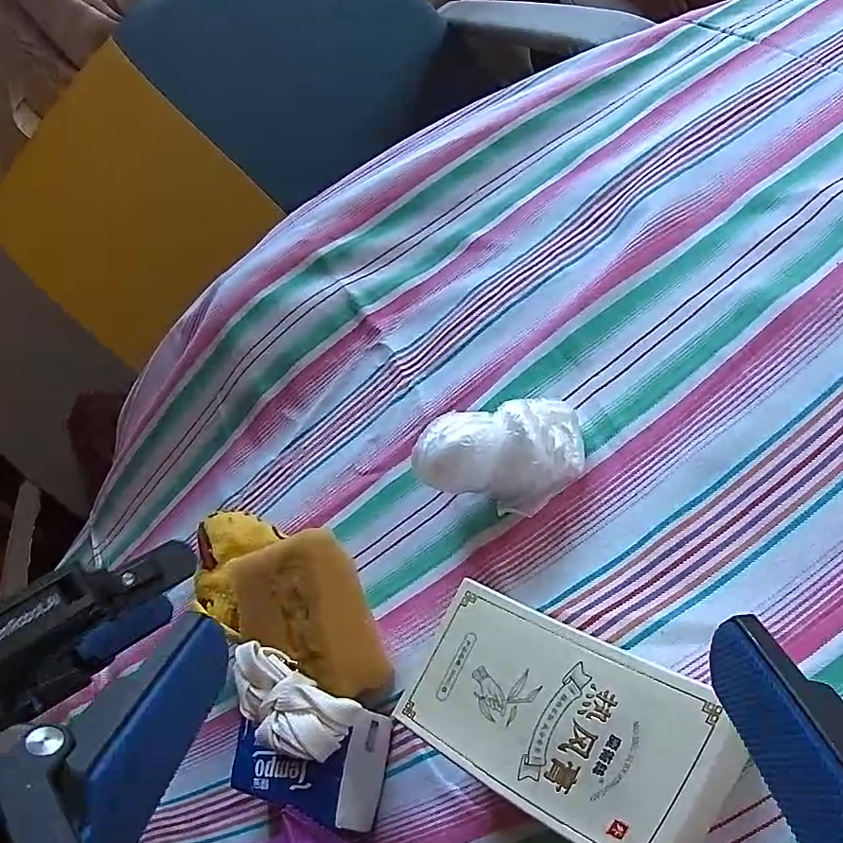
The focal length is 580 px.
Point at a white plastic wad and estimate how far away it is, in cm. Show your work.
Position in the image: (500, 447)
Opposite edges: (418, 477), (584, 443)
Size in the image = √((584 - 418)² + (477 - 443)²) = 169 px
Real size ≈ 6.8 cm
Depth = focal length · real size / size in the image = 580 · 6.8 / 169 = 23.3 cm
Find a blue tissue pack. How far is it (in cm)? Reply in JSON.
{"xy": [301, 777], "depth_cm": 19.9}
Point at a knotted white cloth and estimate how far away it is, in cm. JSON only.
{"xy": [292, 707], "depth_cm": 19.2}
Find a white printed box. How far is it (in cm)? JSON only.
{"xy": [567, 729], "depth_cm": 13.6}
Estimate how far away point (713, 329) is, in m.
0.23
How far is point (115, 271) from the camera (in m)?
0.77
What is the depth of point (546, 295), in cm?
28.8
